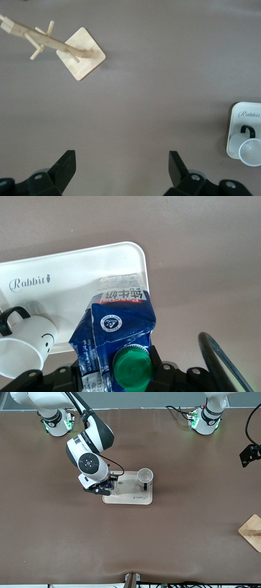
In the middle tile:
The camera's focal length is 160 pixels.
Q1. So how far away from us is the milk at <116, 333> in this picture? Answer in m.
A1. 0.123m

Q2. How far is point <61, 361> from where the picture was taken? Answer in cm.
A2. 40.2cm

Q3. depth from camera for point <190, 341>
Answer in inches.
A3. 15.5in

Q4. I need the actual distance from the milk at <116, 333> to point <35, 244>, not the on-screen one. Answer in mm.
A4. 267mm

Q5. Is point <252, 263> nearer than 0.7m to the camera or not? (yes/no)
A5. yes

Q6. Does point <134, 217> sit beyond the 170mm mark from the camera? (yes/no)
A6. yes

